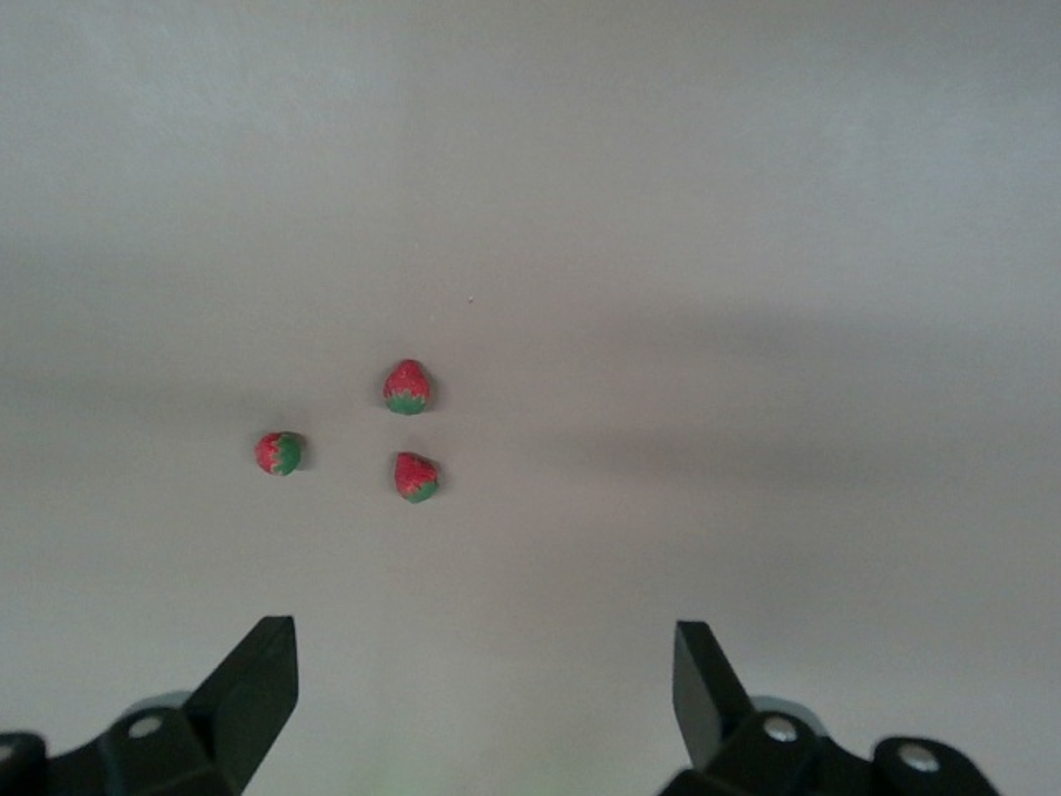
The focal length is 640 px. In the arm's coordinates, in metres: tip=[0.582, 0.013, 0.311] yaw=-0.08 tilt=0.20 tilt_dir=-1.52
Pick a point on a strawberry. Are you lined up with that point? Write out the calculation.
Strawberry: pixel (406, 390)
Going straight down, the gripper lands at: (502, 348)
Gap right in the image ≈ -0.066 m
Gap up in the image ≈ -0.022 m
Image right, in the arm's axes = (cos(yaw), sin(yaw)) = (cos(-0.08), sin(-0.08)) = (0.997, -0.080)
Image up, in the arm's axes = (-sin(yaw), cos(yaw)) = (0.080, 0.997)
Move = gap right · image right + gap up · image up = -0.066 · (0.997, -0.080) + (-0.022) · (0.080, 0.997) = (-0.068, -0.017) m
New position = tip + move = (0.582, 0.013) + (-0.068, -0.017) = (0.514, -0.004) m
Length of the move = √((-0.068)² + (-0.017)²) = 0.070 m
Lined up (within 0.02 m)? 0.070 ≥ 0.02, so no
